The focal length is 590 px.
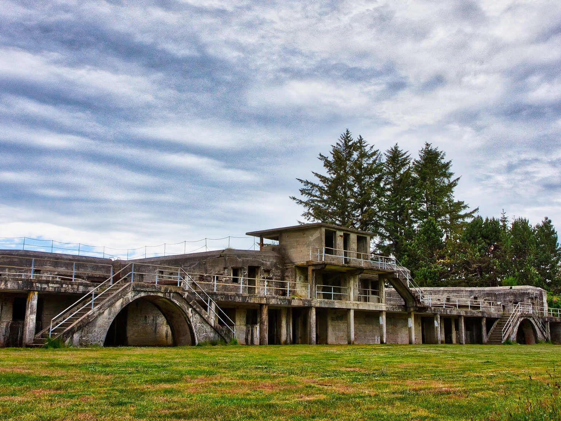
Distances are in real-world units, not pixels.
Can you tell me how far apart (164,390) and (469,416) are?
4.17m

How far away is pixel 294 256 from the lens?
37.1 meters

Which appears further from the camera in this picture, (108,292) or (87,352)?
(108,292)

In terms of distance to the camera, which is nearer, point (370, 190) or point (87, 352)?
point (87, 352)

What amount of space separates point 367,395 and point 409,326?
33877mm

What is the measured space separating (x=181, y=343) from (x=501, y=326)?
1164 inches

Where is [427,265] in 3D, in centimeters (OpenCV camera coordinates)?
(1464, 551, 5814)

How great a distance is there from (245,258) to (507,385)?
26221mm

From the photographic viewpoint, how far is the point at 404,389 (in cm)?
886

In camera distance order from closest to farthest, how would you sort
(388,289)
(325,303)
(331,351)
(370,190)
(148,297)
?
(331,351), (148,297), (325,303), (388,289), (370,190)

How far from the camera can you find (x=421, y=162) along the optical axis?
6937 cm

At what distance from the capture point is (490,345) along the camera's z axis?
36331 mm

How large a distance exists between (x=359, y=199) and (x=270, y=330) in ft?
98.5

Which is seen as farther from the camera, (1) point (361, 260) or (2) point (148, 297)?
(1) point (361, 260)

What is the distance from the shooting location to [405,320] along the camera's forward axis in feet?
141

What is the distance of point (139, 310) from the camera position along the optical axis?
3047cm

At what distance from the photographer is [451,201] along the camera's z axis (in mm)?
68523

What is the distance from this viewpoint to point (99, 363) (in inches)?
490

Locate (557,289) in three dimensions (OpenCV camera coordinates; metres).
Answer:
(30.58, 8.78, 64.16)

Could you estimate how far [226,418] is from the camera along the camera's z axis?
250 inches

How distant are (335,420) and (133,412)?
224 cm

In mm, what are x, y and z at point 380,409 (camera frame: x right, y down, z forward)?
(1215, 2408, 7089)

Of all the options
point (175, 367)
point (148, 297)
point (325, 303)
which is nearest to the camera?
point (175, 367)
